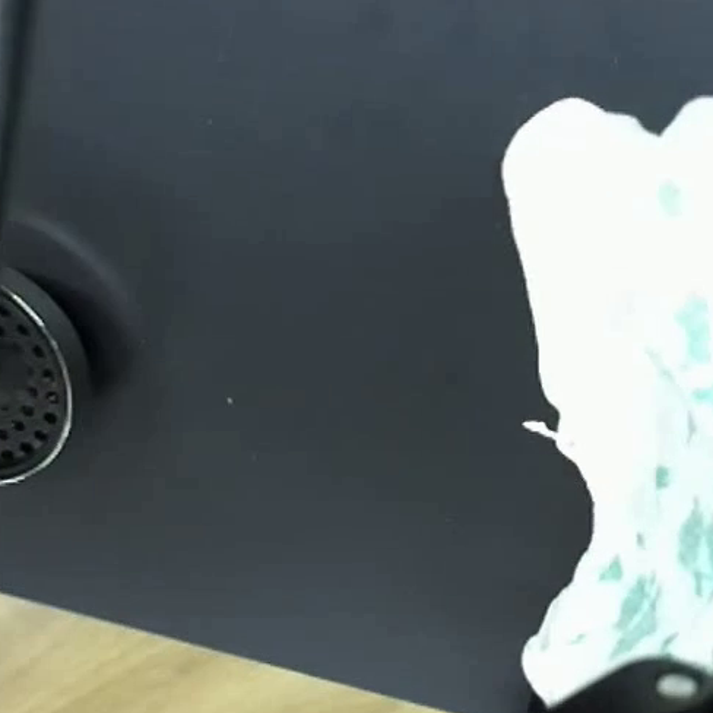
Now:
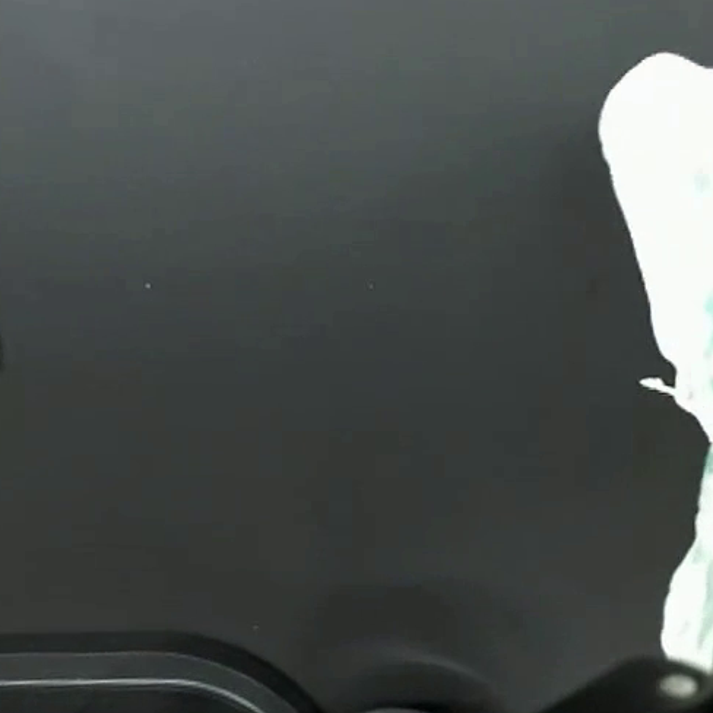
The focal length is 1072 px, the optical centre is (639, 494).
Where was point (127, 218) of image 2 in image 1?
out of view
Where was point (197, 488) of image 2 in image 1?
out of view
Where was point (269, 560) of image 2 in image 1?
out of view
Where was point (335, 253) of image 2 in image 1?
out of view
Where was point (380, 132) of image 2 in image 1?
out of view
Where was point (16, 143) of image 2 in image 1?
out of view
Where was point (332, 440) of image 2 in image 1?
out of view
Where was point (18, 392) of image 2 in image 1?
out of view
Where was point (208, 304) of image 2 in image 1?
out of view
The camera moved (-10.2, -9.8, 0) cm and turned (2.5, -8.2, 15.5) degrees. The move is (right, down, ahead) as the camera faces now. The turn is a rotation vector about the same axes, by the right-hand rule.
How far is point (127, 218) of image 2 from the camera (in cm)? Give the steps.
Same point in image 1: out of view, so can't triangulate
Depth by eye ~ 38.8 cm
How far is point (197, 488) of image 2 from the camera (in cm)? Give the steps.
Same point in image 1: out of view, so can't triangulate
Depth by eye ~ 43.0 cm
